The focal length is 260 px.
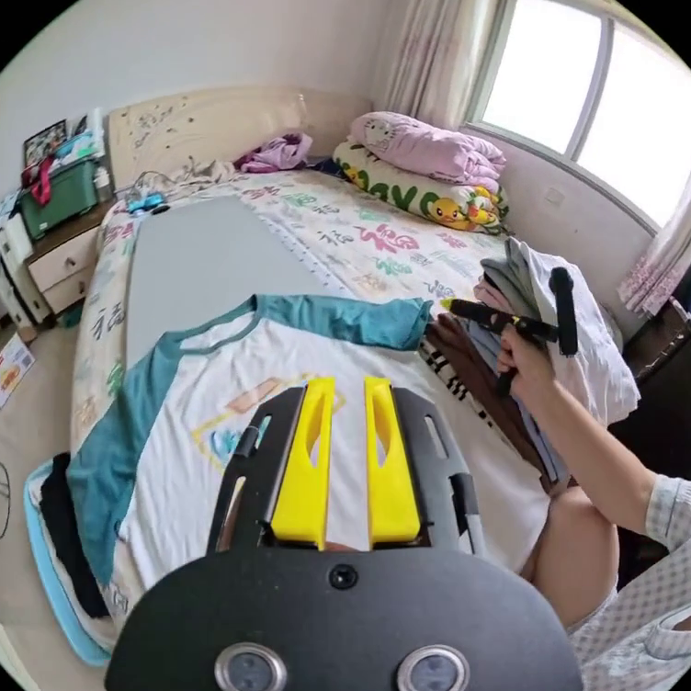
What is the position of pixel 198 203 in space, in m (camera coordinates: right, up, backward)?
(-0.803, 0.803, -1.186)

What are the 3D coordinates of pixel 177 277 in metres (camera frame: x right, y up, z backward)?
(-0.525, 0.224, -0.704)

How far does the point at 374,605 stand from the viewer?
1.36 inches

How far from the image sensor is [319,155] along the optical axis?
6.503ft

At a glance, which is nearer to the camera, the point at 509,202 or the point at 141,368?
the point at 141,368

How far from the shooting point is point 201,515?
305 millimetres

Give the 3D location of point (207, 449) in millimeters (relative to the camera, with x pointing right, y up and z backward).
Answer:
(-239, -173, -380)

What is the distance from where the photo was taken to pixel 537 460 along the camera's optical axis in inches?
16.86

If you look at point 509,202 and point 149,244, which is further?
point 509,202

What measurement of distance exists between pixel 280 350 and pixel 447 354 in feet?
1.258

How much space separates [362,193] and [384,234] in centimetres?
66.9

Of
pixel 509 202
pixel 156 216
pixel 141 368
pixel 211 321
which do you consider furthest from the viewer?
pixel 509 202

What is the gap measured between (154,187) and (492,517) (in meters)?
2.185

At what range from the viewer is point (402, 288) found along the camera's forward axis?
2.628ft

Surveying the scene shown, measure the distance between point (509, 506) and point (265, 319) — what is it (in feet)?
2.173

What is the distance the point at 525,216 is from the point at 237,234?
1868mm

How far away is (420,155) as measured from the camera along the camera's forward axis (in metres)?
1.232

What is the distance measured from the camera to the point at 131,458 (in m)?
0.340

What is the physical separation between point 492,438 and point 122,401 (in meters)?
0.787

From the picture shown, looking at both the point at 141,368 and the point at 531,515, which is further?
the point at 141,368

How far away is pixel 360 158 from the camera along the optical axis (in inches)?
62.37

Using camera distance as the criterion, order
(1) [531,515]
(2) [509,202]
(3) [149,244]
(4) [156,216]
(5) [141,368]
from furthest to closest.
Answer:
(2) [509,202] → (4) [156,216] → (3) [149,244] → (5) [141,368] → (1) [531,515]

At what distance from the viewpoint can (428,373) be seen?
558 millimetres
